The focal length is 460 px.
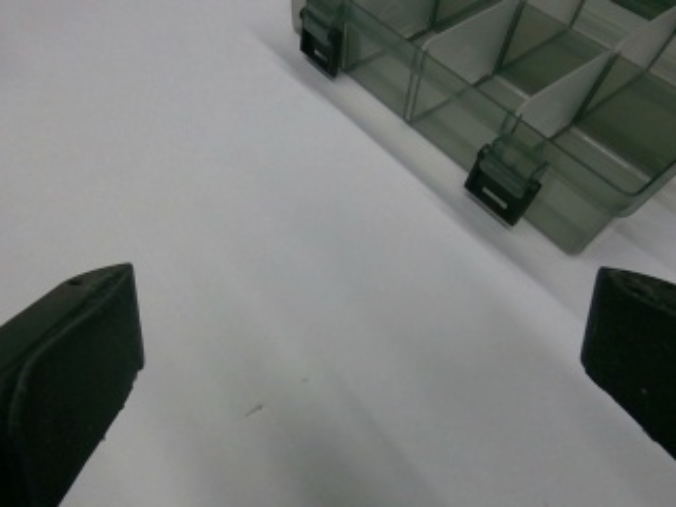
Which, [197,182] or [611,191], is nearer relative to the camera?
[611,191]

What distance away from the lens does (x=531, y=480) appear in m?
0.144

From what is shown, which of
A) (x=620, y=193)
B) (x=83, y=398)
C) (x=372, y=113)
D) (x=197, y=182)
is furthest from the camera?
(x=372, y=113)

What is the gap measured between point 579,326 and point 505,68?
13.9 cm

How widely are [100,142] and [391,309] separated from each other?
154mm

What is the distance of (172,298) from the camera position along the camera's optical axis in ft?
0.559

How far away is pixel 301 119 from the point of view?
22.3cm

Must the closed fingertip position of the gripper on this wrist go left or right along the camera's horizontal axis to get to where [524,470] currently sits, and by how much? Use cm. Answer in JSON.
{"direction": "right", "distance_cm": 5.4}

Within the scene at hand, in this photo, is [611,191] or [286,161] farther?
[286,161]

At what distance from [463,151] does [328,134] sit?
63mm

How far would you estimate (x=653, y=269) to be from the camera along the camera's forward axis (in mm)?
186

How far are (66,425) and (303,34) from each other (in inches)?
8.66

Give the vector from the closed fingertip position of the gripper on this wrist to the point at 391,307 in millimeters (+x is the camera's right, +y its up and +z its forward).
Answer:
(15, -14, 60)

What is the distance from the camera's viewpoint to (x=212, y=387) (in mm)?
154

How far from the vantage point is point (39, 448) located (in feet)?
0.188

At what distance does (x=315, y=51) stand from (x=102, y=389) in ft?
0.677

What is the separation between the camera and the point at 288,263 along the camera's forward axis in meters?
0.180

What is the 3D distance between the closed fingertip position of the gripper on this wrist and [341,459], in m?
0.067

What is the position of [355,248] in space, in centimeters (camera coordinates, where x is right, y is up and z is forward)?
(0.7, 0.2, 18.5)

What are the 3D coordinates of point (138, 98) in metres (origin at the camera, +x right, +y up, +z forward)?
(-0.100, 0.078, 0.227)

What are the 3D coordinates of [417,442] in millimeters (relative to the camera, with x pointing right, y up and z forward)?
(25, -61, 148)

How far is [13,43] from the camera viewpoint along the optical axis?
0.246 m

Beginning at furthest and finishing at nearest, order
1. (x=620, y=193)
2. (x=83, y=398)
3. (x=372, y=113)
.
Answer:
1. (x=372, y=113)
2. (x=620, y=193)
3. (x=83, y=398)

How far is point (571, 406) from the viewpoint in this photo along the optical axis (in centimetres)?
15.6

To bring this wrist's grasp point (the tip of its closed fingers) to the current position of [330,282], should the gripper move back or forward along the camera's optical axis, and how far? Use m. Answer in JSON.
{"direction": "forward", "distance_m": 0.064}

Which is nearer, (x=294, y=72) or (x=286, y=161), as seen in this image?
(x=286, y=161)
